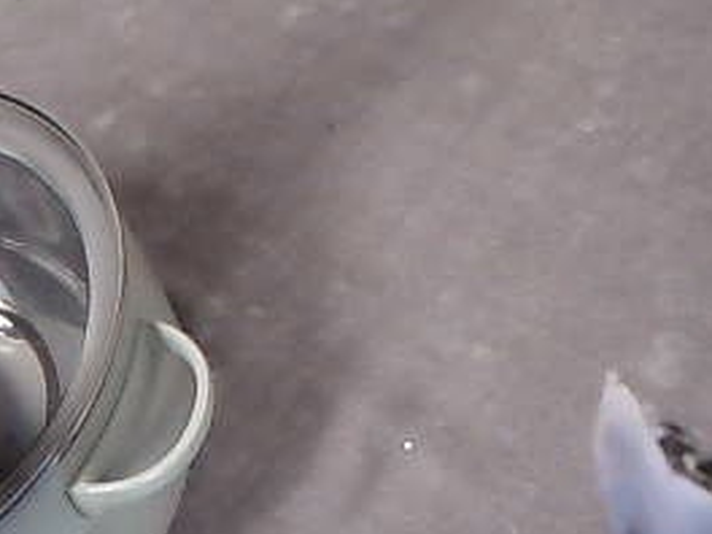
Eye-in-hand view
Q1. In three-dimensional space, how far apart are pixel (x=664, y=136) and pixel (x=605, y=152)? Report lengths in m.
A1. approx. 0.029m

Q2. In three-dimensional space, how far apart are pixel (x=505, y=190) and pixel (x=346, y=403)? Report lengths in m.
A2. approx. 0.136m

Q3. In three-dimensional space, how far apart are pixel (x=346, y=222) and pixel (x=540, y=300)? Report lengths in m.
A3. approx. 0.100m

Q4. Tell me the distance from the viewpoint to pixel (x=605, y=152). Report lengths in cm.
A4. approx. 61.0cm

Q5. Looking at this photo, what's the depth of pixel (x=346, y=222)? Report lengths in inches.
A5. approx. 23.7in

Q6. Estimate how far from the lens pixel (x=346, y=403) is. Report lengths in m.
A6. approx. 0.550m

